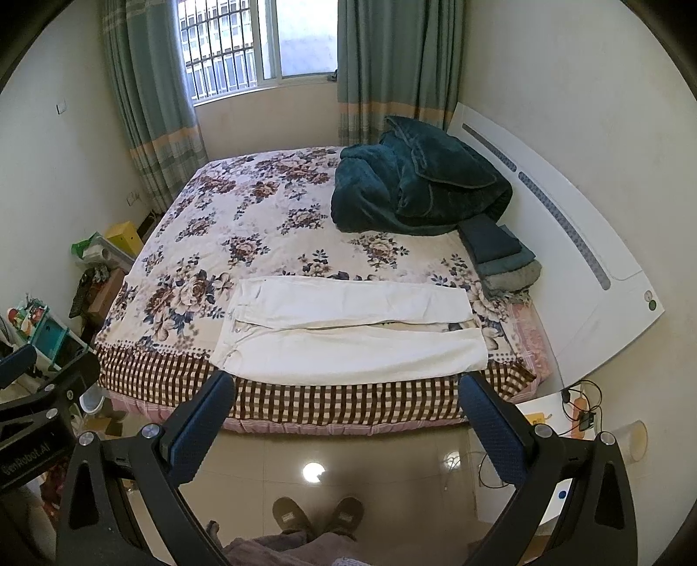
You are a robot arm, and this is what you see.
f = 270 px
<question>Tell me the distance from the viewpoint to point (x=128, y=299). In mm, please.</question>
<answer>926 mm</answer>
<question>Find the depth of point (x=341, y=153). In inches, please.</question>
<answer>60.7 in</answer>
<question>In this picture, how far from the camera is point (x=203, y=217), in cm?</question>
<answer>125.4 cm</answer>
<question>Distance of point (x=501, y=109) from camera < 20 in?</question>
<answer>No</answer>
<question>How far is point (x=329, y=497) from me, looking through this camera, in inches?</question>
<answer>34.5 in</answer>
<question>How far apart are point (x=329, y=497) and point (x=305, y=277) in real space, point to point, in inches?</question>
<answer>35.9 in</answer>
